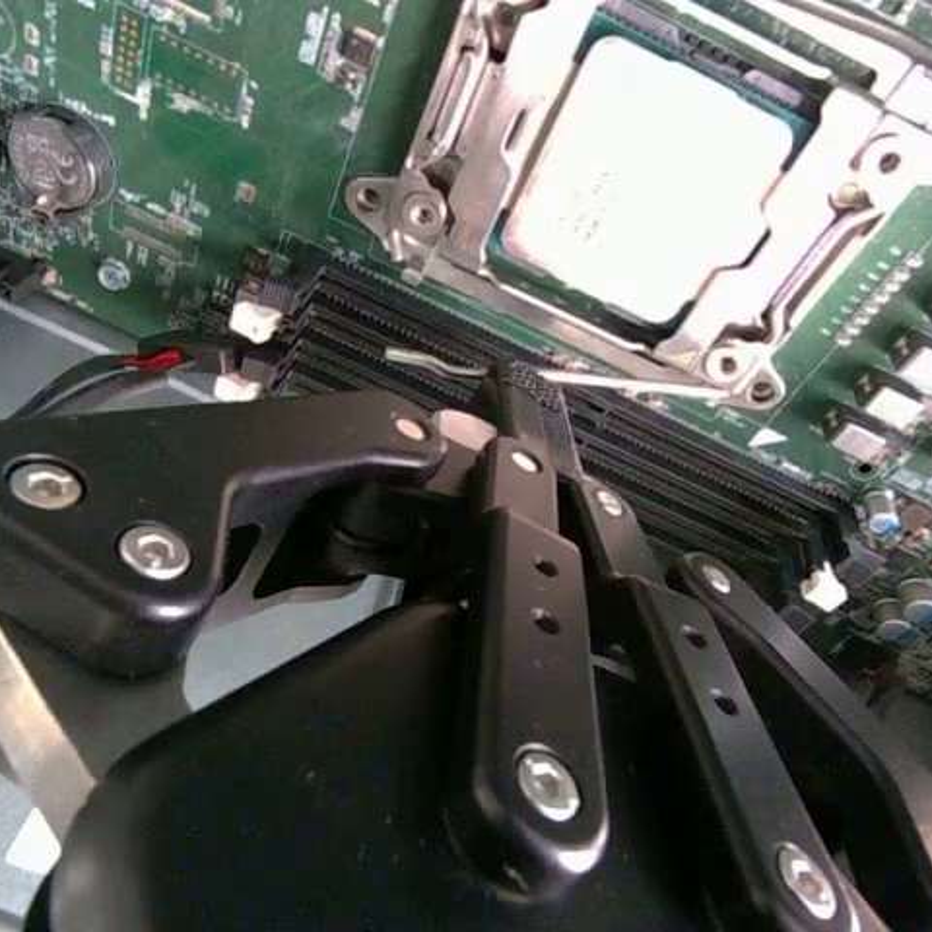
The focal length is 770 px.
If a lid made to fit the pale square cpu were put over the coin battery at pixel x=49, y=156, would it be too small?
no
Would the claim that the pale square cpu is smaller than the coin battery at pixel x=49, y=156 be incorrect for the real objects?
yes
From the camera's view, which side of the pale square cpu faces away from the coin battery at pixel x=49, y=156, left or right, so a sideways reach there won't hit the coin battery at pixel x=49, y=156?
right
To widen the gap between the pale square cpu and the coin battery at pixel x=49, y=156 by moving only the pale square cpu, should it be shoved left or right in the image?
right
